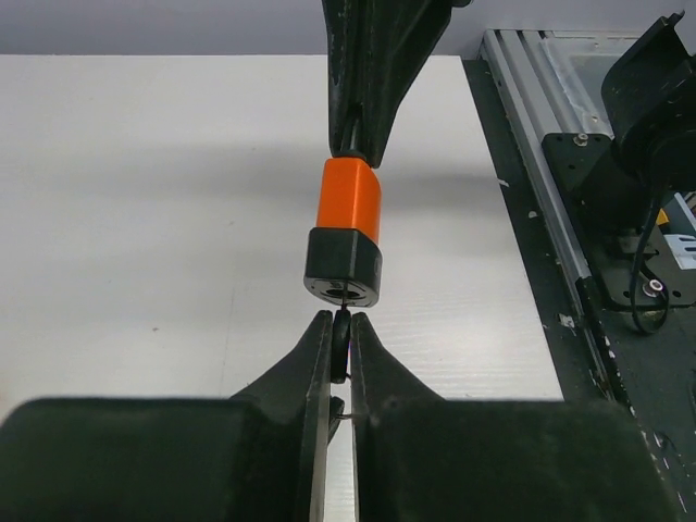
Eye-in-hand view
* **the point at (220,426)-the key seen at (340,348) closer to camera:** point at (220,426)
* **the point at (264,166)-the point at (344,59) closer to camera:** point at (344,59)
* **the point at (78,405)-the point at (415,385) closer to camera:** point at (78,405)
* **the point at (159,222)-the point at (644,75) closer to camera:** point at (644,75)
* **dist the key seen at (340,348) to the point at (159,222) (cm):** 29.9
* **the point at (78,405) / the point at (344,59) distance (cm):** 13.3
